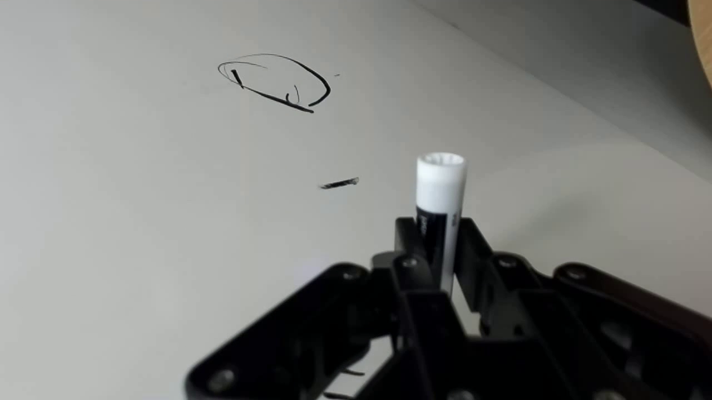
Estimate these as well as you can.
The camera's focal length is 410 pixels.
Prompt: Width across the marker, please. Measure in inches.
Response: About 0.6in.

Prompt: The marker — real length, in inches?
Response: About 1.7in.

Prompt: Nearer to camera: the whiteboard at (174, 223), or the marker?
Response: The marker.

Prompt: Distance, the marker at (441, 165) to the whiteboard at (174, 223), in inches?
Response: About 6.9in.

